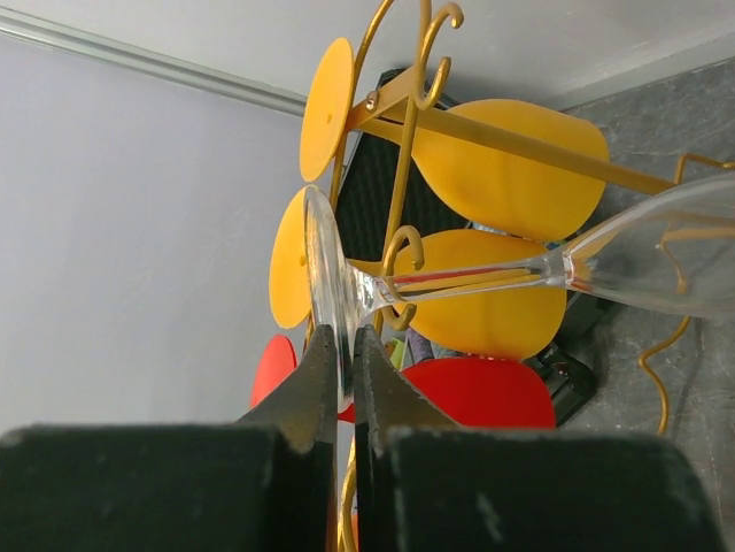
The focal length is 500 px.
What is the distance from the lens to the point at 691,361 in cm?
40.9

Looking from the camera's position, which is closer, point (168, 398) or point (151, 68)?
point (151, 68)

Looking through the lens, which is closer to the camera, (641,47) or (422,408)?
(422,408)

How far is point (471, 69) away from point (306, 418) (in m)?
0.62

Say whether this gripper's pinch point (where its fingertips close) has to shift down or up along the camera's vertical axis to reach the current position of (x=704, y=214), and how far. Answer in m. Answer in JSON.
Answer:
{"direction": "up", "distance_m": 0.037}

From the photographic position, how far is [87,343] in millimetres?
781

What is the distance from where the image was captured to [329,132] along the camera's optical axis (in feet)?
0.83

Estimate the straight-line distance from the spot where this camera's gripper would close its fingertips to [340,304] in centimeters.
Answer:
2.0

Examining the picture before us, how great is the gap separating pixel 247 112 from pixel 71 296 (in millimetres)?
412

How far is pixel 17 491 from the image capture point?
0.03 m

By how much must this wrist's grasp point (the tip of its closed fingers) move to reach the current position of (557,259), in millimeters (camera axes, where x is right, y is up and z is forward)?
(69, 23, 17)

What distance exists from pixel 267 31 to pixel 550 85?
0.36 m

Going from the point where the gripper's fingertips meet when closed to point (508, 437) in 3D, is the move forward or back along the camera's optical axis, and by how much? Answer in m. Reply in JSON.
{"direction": "back", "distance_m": 0.115}

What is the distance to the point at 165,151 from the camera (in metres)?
0.80

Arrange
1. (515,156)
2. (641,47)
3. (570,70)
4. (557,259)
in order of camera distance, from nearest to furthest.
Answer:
(557,259), (515,156), (641,47), (570,70)

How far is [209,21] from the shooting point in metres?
0.63

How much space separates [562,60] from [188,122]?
1.861 ft

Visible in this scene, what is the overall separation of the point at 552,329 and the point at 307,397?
9.89 inches

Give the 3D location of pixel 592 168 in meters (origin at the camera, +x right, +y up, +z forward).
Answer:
(0.118, 0.056, 0.263)

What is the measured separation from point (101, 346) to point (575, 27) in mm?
786

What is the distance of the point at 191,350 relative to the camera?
83.9cm

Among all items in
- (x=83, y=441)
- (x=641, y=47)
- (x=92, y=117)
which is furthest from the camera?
(x=92, y=117)

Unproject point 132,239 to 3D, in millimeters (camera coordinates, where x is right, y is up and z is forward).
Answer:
(-380, 59, 790)

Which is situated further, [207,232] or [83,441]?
[207,232]

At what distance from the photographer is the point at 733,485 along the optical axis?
1.201 ft

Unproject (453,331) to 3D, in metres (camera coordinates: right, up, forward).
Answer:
(0.050, -0.033, 0.295)

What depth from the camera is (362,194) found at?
754 millimetres
